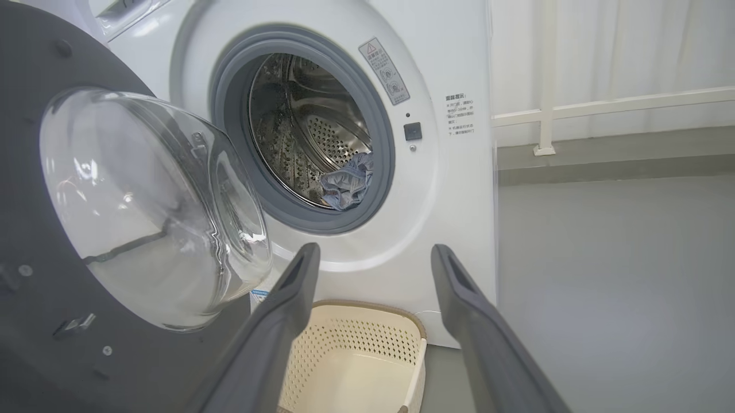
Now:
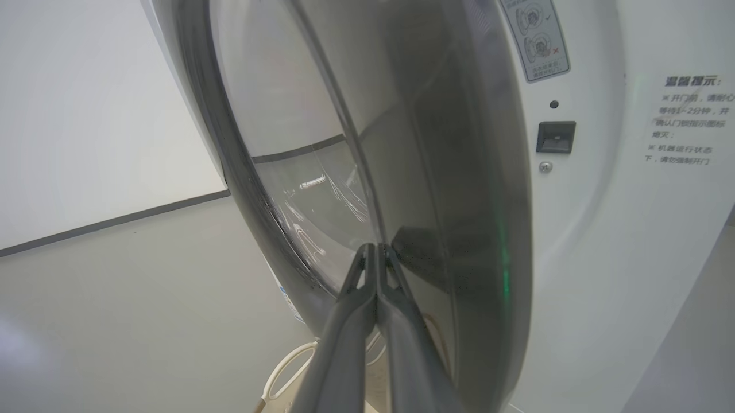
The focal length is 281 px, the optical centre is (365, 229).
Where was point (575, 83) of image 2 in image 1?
[413, 103]
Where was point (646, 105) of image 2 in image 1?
[442, 110]
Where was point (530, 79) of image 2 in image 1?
[394, 103]
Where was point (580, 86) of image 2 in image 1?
[416, 104]
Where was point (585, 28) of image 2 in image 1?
[411, 78]
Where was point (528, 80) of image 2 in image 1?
[393, 104]
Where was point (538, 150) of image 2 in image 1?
[407, 139]
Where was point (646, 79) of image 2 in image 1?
[439, 98]
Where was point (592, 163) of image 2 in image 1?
[432, 141]
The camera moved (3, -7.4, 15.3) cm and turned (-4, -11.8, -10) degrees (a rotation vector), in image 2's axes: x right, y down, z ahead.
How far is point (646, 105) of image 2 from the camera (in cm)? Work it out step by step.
In image 1: (442, 110)
Lens distortion: too large to triangulate
Estimated depth ≈ 14.5 cm
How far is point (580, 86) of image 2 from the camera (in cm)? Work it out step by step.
In image 1: (416, 104)
Lens distortion: too large to triangulate
Estimated depth ≈ 16.8 cm
